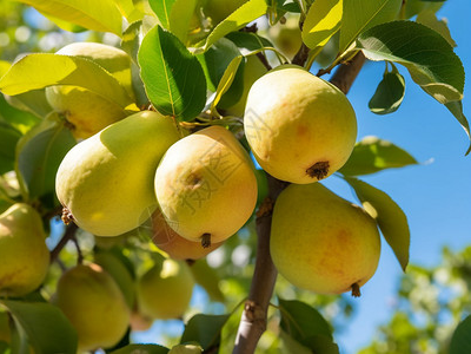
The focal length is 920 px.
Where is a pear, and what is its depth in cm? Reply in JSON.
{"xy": [114, 174], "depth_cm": 56.1}
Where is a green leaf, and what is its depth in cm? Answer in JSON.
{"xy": [61, 76], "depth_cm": 60.9}
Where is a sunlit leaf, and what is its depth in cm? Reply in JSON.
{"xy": [171, 76], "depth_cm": 58.5}
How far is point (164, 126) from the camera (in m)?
0.593
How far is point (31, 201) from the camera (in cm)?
79.5
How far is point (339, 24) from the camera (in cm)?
58.5
